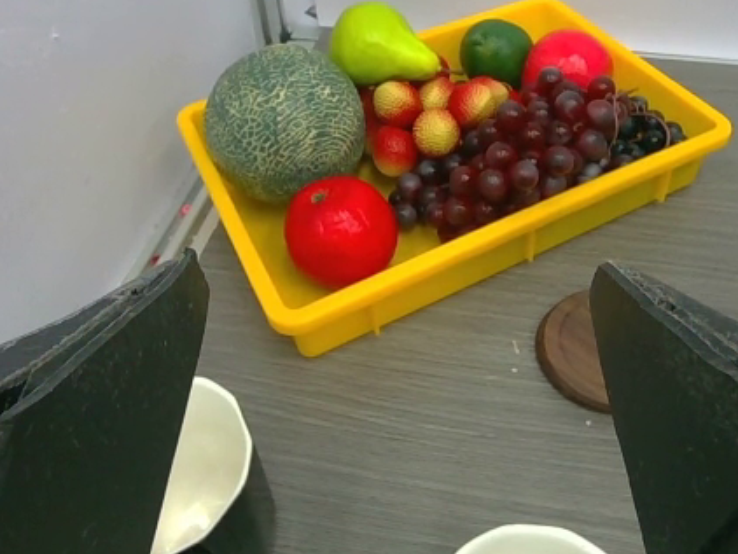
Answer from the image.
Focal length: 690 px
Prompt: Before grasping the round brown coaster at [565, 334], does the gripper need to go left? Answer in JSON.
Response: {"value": false}

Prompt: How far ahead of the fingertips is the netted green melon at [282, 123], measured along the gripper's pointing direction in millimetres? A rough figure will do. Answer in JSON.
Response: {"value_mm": 258}

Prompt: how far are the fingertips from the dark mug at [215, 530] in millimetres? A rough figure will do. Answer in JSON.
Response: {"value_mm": 193}

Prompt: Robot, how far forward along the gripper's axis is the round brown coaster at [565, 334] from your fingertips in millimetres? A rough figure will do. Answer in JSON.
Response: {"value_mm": 134}

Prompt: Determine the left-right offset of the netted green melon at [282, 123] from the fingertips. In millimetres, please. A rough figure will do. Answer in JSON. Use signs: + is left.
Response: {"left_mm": 87}

